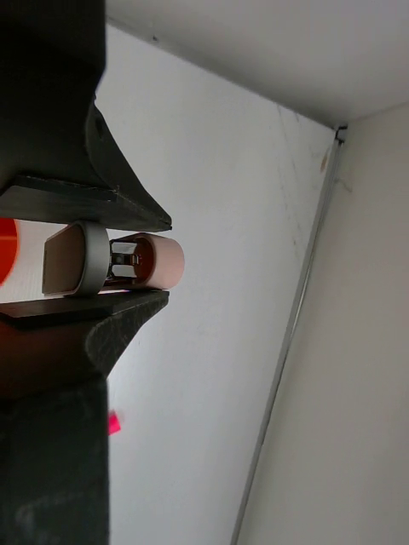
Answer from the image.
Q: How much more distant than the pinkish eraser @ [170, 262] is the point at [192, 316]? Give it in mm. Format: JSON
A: {"answer_mm": 398}
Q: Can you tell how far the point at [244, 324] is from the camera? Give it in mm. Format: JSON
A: {"answer_mm": 573}
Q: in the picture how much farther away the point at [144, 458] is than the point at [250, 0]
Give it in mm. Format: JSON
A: {"answer_mm": 185}
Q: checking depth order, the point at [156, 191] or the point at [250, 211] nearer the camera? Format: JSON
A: {"answer": "point at [156, 191]"}
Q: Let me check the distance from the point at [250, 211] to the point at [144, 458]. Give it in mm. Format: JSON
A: {"answer_mm": 438}
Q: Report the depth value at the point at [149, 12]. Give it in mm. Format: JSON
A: {"answer_mm": 408}
